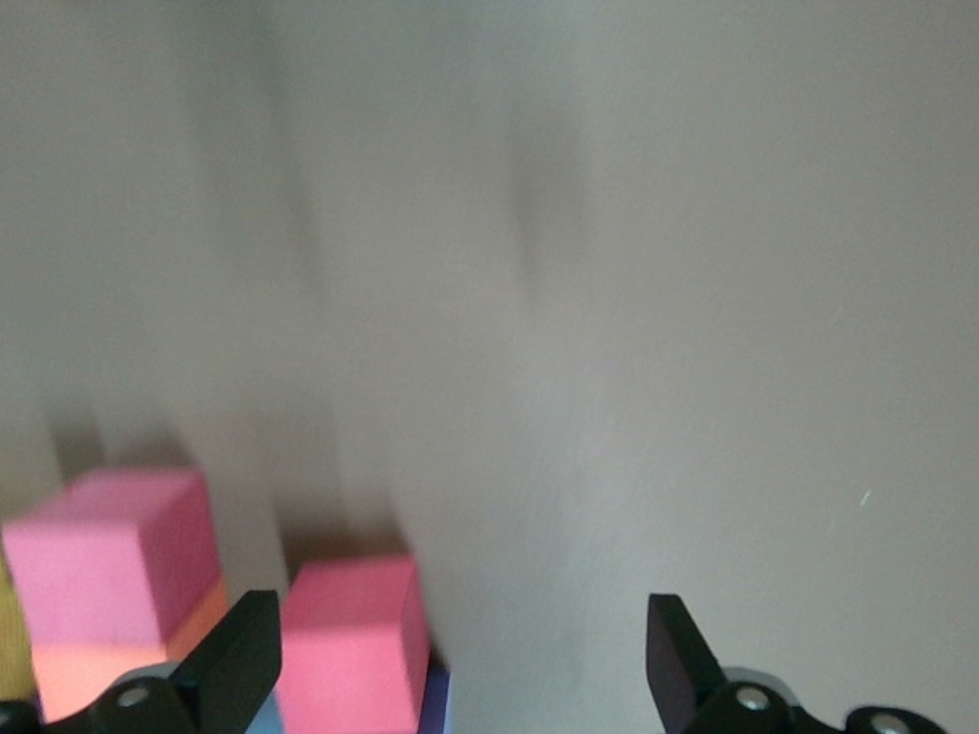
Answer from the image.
To back off from the orange block located at (73, 672), should the gripper head left or right in the camera's view?
right

Would choosing the pink block located at (113, 559) be an error if the request was for whichever of the pink block located at (113, 559) and the blue block located at (435, 717) is further right in the image?
yes

Pushing the orange block located at (73, 672) away from the blue block located at (435, 717): right or left, camera view?
left

With x growing to the right, is centre_x minus the pink block located at (113, 559)'s x less than zero?
no

Which of the pink block located at (113, 559) or the orange block located at (73, 672) has the larger y coordinate if y increases downward in the image?
the orange block

